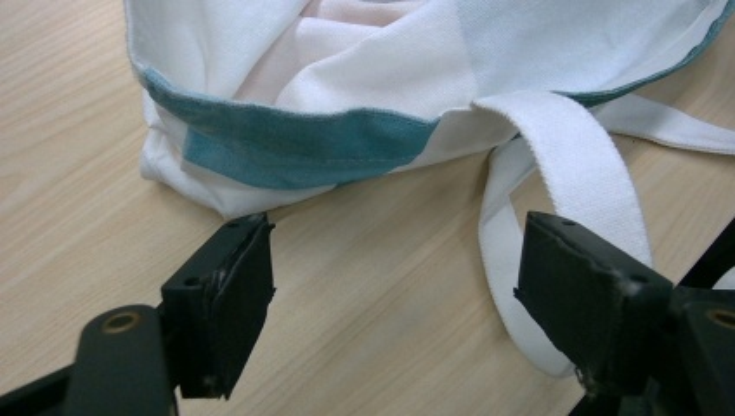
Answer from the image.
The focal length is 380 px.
Checking: how far is pixel [378, 96] from my camera right now, in centimetres?

Approximately 16.8 centimetres.

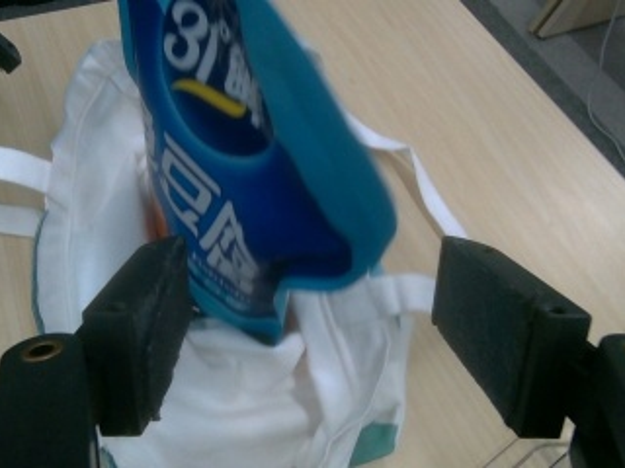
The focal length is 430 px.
Checking: how far is pixel [446, 67] from my camera right now, in centimetres?

Approximately 47.9 centimetres.

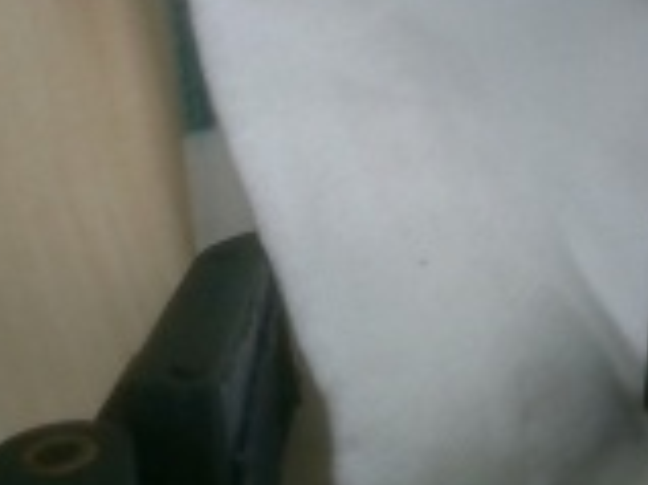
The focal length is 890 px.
Checking: how far is pixel [201, 291] from my camera right now, in centimetres?

Approximately 8.8 centimetres.

